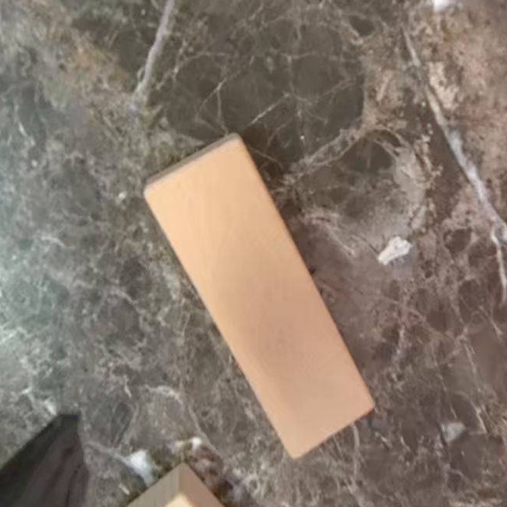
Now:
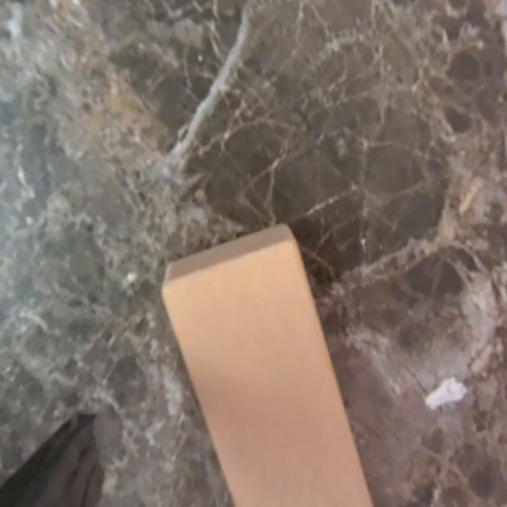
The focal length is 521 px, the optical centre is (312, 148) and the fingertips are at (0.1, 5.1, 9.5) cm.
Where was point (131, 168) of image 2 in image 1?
[106, 109]
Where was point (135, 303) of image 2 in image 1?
[129, 216]
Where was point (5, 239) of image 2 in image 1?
[19, 181]
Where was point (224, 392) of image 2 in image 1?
[209, 273]
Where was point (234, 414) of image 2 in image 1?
[217, 282]
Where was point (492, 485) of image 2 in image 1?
[447, 320]
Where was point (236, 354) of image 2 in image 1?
[209, 235]
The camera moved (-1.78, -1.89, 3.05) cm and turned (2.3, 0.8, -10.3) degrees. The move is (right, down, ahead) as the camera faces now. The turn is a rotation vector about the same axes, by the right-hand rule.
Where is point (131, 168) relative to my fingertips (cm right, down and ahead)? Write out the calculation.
In image 1: (106, 109)
Lens distortion: small
With the camera's turn undone = (106, 109) rotated by (-2.3, -0.8, 10.3) degrees = (107, 93)
Shift in y = 93 - 168 = -75 px
Pixels from centre = 93 - 148 = -55 px
Depth = (focal length * move down - pixels from centre * move ahead) / shift = (521 * (-1.89) - (-55) * 3.05) / (-75) = (-984.69 - (-167.75)) / (-75) = -816.94 / (-75) = 10.9 cm
Right of the camera = (x - centre x) * depth / focal length = (131 - 312) * 10.9 / 521 = -3.8 cm
Down from the camera = (y - centre y) * depth / focal length = (168 - 148) * 10.9 / 521 = 0.4 cm
Offset = (right, down, depth) - fingertips = (-3.8, 0.4, 10.9) - (0.1, 5.1, 9.5) = (-3.9, -4.7, 1.4) cm
Between the fingers? no
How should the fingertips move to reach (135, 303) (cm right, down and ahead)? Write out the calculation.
In image 1: (129, 216)
Lens distortion: small
With the camera's turn undone = (129, 216) rotated by (-2.3, -0.8, 10.3) degrees = (109, 203)
Shift in y = 203 - 303 = -100 px
Pixels from centre = 203 - 148 = 55 px
Depth = (focal length * move down - pixels from centre * move ahead) / shift = (521 * (-1.89) - 55 * 3.05) / (-100) = (-984.69 - 167.75) / (-100) = -1152.44 / (-100) = 11.5 cm
Right of the camera ≈ -3.9 cm
Down from the camera ≈ 3.2 cm
Offset = (right, down, depth) - fingertips = (-3.9, 3.2, 11.5) - (0.1, 5.1, 9.5) = (-4.0, -1.9, 2.0) cm
Between the fingers? no
